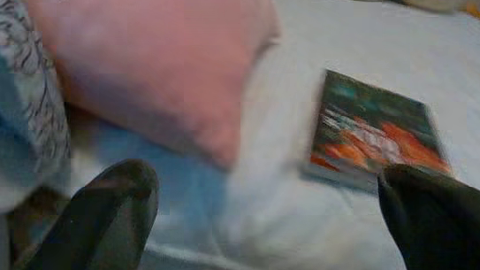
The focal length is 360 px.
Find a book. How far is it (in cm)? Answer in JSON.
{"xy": [374, 131], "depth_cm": 37.9}
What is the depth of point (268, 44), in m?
0.552
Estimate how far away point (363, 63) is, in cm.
57.7
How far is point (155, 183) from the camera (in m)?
0.100
